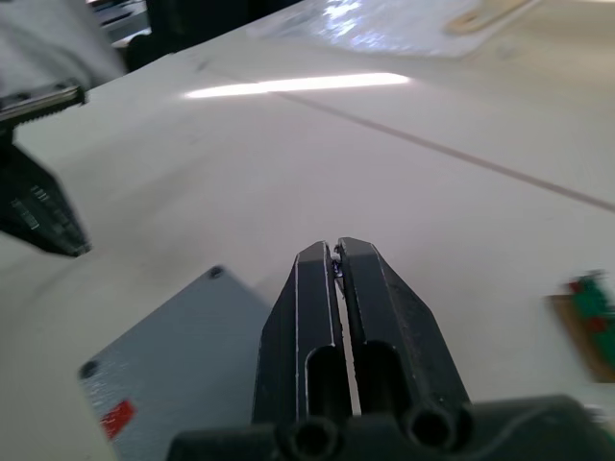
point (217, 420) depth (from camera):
11.4 centimetres
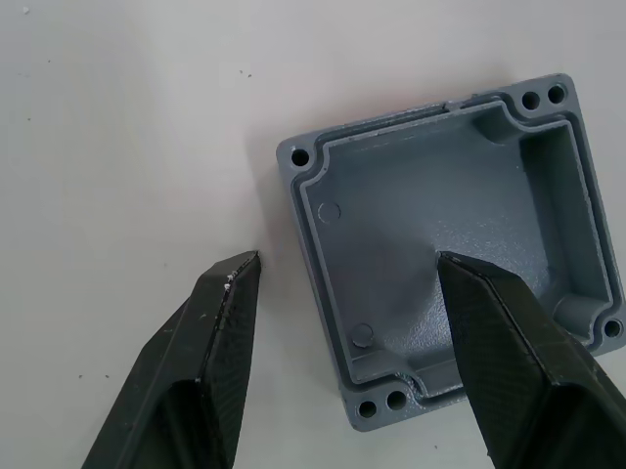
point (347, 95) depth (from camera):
10.6 centimetres
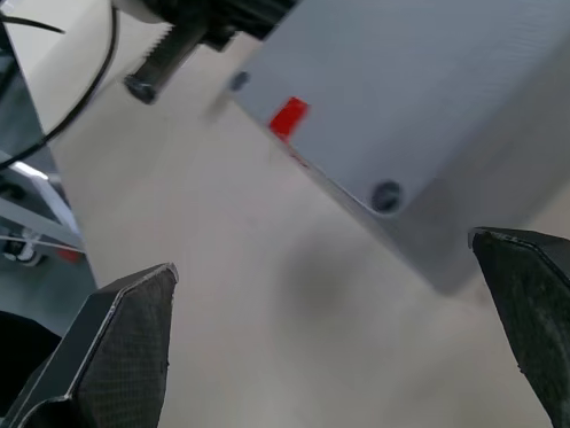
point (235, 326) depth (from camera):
16.5 centimetres
